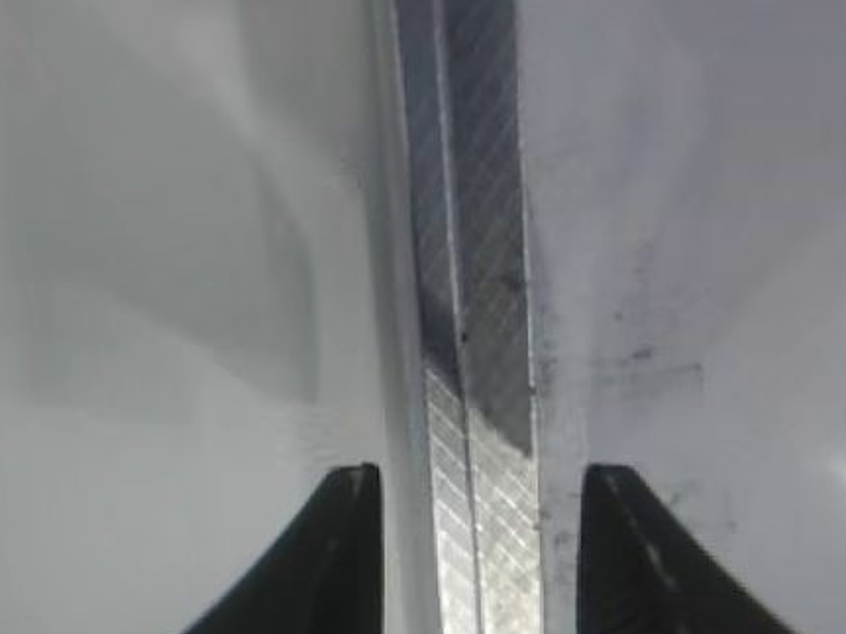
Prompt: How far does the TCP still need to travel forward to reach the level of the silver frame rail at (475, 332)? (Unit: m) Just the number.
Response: 0.019

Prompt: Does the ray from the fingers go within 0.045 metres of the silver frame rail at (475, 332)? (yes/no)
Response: Yes

